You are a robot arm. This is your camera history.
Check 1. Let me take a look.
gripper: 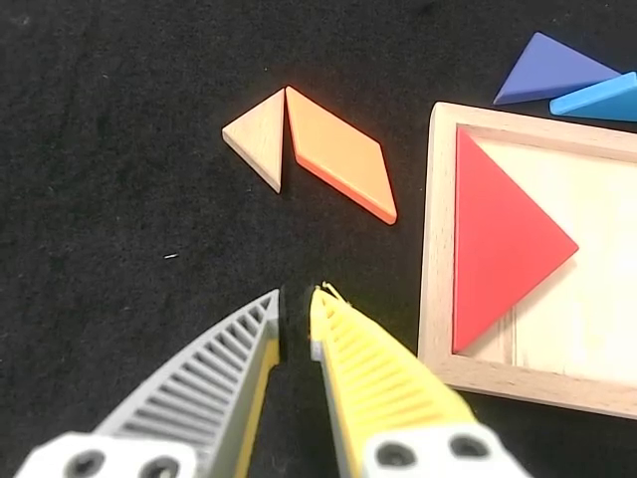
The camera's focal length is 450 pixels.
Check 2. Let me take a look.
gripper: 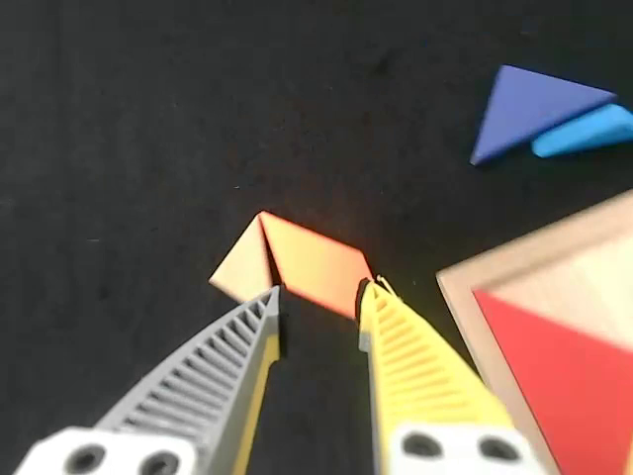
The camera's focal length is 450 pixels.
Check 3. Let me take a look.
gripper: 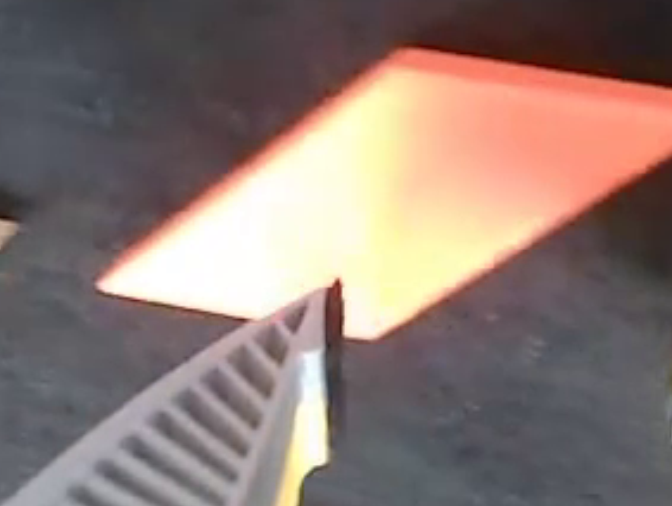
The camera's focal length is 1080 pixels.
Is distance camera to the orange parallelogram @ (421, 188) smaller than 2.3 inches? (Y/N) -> N.
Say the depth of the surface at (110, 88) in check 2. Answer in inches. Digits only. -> 9.0
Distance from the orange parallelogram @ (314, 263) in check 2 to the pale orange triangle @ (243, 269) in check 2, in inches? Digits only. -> 1.2
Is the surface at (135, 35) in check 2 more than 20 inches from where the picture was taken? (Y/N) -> N.
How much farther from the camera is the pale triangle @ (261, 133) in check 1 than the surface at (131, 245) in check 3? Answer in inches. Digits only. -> 1.7
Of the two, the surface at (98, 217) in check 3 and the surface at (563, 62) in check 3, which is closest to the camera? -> surface at (563, 62) in check 3
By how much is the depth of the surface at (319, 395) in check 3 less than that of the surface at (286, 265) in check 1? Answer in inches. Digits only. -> 2.2
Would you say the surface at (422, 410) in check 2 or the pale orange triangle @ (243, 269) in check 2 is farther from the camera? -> pale orange triangle @ (243, 269) in check 2
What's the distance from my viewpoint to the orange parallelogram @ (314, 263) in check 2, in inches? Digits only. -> 7.4
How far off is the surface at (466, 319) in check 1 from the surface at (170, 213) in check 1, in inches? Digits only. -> 4.7
